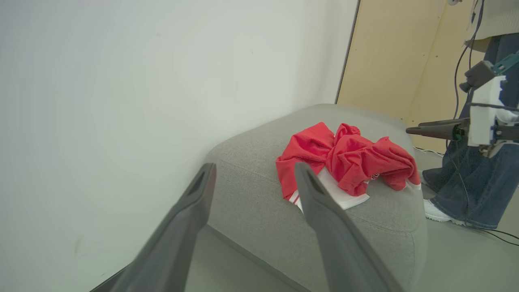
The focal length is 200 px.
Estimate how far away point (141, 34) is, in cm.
35.9
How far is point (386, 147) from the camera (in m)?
0.344
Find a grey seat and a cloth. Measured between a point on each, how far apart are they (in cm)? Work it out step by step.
Grey seat: at (258, 220), depth ≈ 44.6 cm
Cloth: at (355, 158), depth ≈ 35.3 cm
Difference in the image plane ≈ 22.9 cm
Depth difference = 44.6 − 35.3 = 9.3 cm
Straight-line distance = √(difference in the image plane² + depth difference²) = √(22.9² + 9.3²) = 24.7 cm
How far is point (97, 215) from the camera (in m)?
0.398
